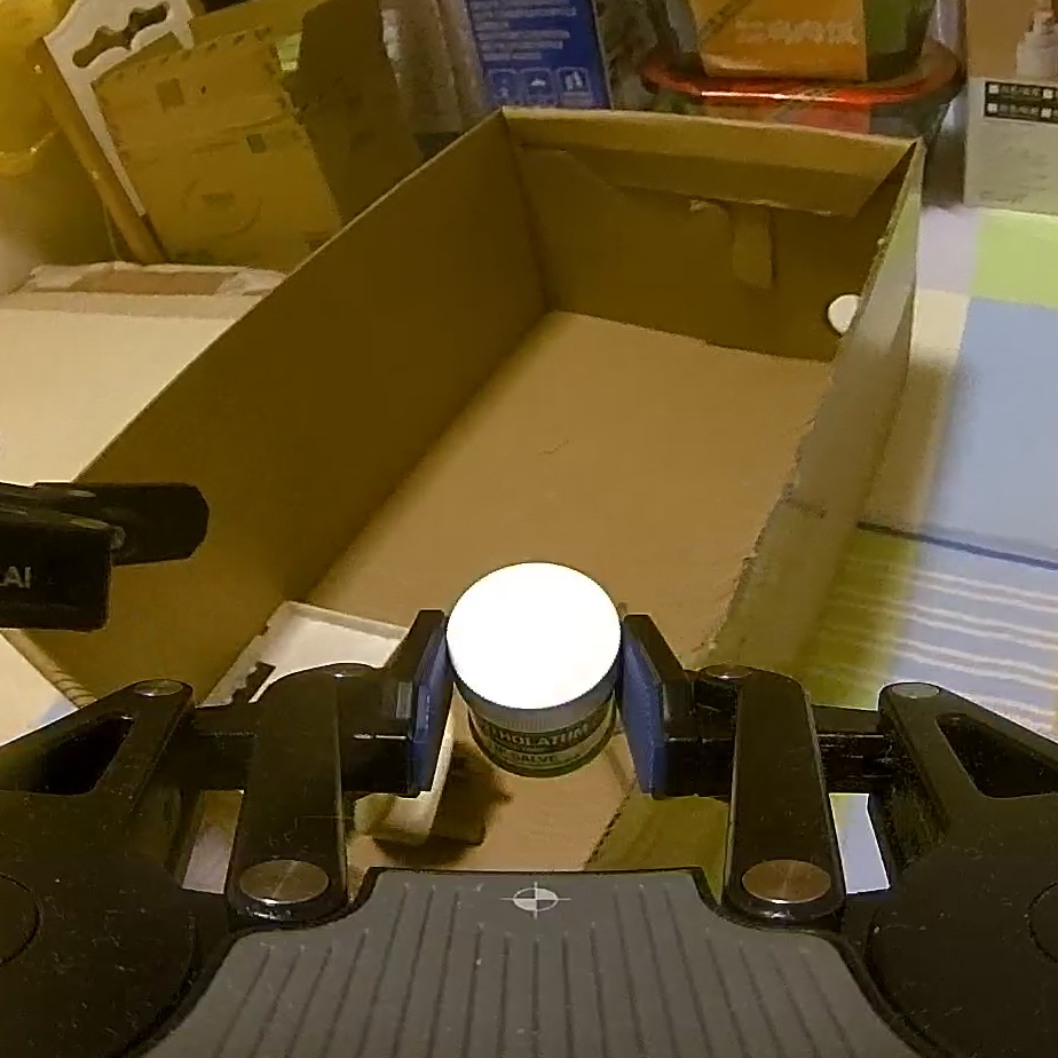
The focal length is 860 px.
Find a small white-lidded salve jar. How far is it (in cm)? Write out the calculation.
Pixel: (533, 637)
Endpoints: (533, 562), (533, 775)
Size in pixels = 775 - 562 = 213 px
Real size ≈ 3.5 cm
Depth = focal length · real size / size in pixels = 860 · 3.5 / 213 = 14.1 cm
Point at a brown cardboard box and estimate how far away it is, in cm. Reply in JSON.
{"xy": [259, 135], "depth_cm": 110.5}
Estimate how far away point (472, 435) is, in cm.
42.9
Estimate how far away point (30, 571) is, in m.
0.124
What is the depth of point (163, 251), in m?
1.343
